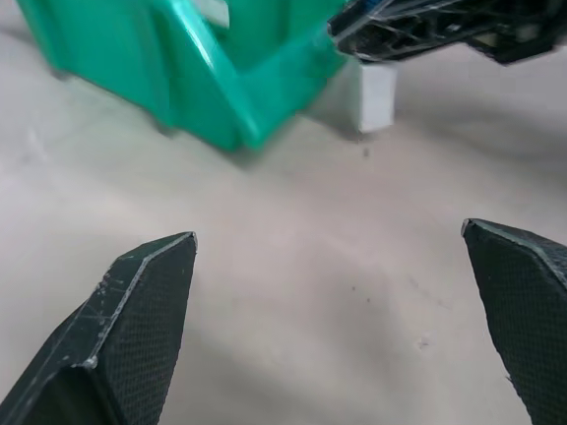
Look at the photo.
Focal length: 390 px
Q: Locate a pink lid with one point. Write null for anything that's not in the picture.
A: null
